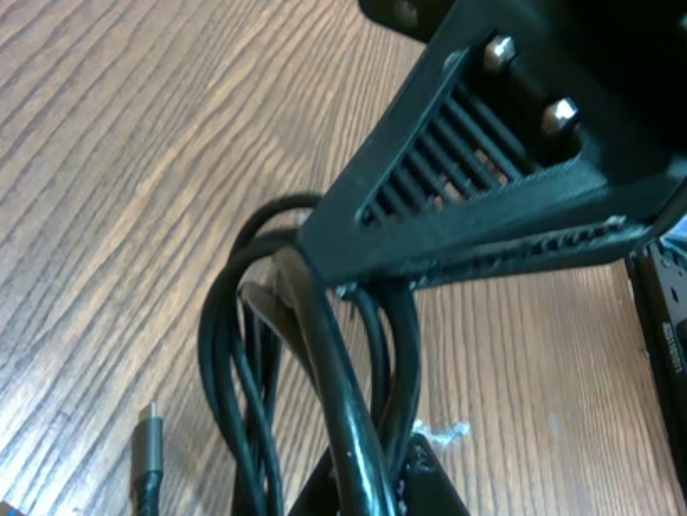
In camera coordinates, the spot at pixel x=477, y=474 has a depth of 0.262 m.
In camera coordinates, the spot at pixel x=623, y=363 has a depth of 0.379 m.
In camera coordinates, the spot at pixel x=233, y=513 has a depth of 0.194 m.
In camera coordinates, the spot at pixel x=633, y=478 has a depth of 0.315 m.
In camera coordinates, the spot at pixel x=482, y=238 has a depth of 0.110 m.
In camera coordinates, the spot at pixel x=554, y=341 has a depth of 0.354 m.
